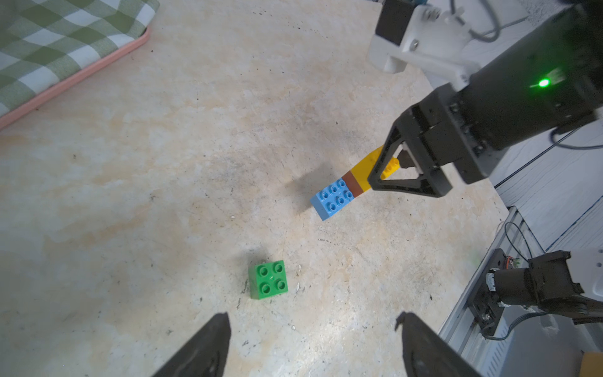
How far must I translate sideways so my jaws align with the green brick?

1.7 inches to the left.

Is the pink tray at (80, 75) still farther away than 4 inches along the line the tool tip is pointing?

Yes.

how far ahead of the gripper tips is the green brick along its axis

3.9 inches.

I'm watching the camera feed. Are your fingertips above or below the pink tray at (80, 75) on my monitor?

Below.

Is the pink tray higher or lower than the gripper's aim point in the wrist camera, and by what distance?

3.8 inches up.

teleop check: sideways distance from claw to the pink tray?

9.4 inches to the left.

